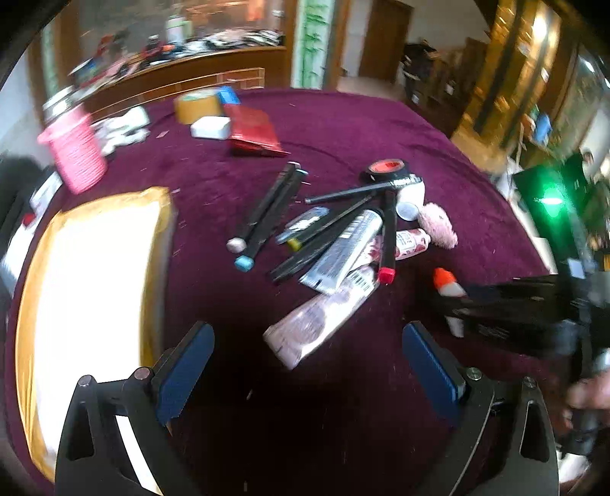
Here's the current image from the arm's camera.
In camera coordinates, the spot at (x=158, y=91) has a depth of 0.690 m.
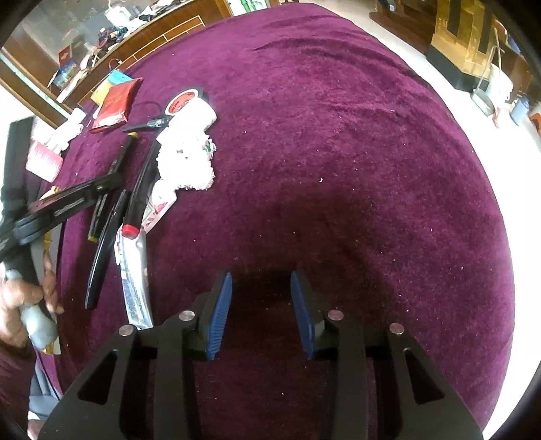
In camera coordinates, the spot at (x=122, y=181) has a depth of 0.211 m.
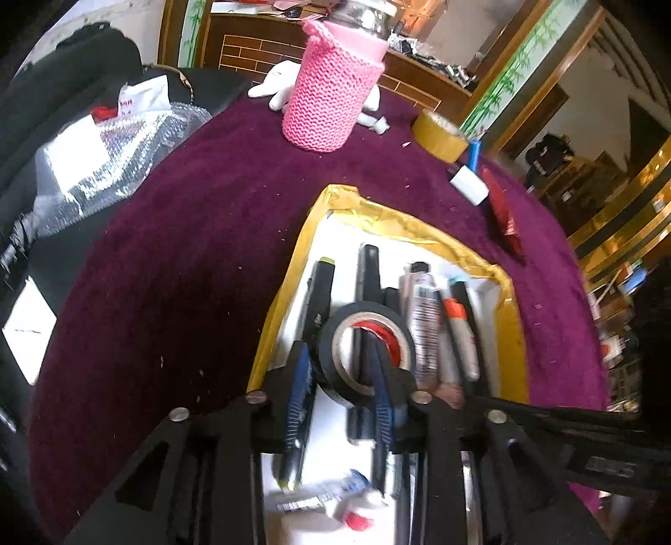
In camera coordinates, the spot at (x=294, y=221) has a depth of 0.194 m.
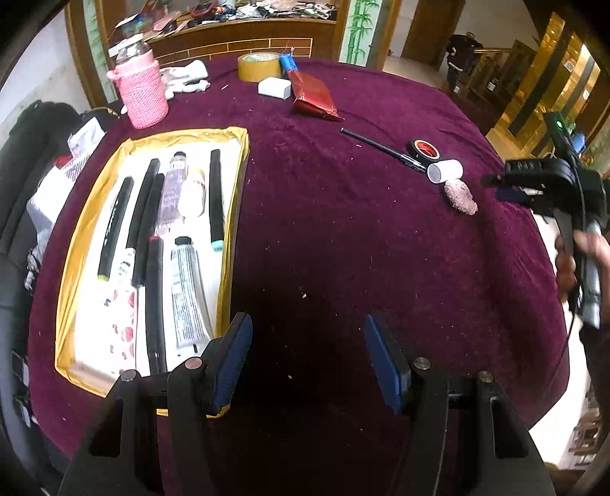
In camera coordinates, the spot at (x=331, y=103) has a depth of 0.328 m.
